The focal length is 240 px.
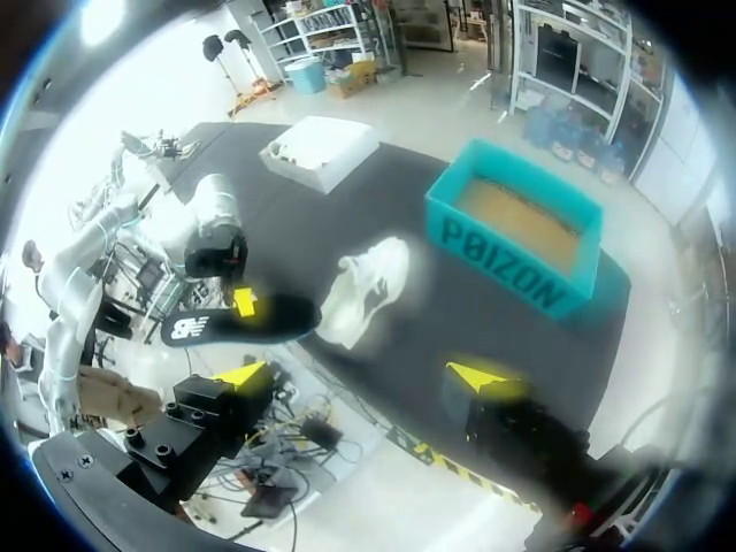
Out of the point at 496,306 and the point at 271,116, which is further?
the point at 271,116

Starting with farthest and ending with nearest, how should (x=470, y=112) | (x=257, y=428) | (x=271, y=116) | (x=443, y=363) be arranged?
(x=271, y=116) > (x=470, y=112) > (x=257, y=428) > (x=443, y=363)

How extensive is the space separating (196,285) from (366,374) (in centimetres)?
192.2

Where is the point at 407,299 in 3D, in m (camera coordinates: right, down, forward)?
(0.110, 0.047, 0.553)

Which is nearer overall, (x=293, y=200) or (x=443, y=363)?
(x=443, y=363)

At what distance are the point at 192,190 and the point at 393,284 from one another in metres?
1.291

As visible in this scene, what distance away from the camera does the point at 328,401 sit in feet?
3.597

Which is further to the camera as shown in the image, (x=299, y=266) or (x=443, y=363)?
(x=299, y=266)

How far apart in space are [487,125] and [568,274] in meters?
2.160

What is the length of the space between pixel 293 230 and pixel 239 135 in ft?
3.582

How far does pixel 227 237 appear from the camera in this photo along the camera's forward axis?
14.66 inches

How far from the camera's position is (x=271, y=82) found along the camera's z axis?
11.711ft

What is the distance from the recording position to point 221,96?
9.893 ft

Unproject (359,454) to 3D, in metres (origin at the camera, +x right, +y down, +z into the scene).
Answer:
(-0.003, 0.853, 0.958)

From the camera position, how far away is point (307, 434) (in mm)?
1026

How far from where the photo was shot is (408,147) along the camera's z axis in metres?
1.886

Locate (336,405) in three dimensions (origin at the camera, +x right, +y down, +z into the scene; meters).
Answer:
(-0.117, 0.624, 1.087)

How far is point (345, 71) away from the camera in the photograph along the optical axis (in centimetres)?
229.8

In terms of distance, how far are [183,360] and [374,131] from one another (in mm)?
2091

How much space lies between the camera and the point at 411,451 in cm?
99.1

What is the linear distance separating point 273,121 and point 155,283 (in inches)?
107.09

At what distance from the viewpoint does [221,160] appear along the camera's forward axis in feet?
3.716

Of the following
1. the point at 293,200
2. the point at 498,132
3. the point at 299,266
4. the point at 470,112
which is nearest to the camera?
the point at 299,266
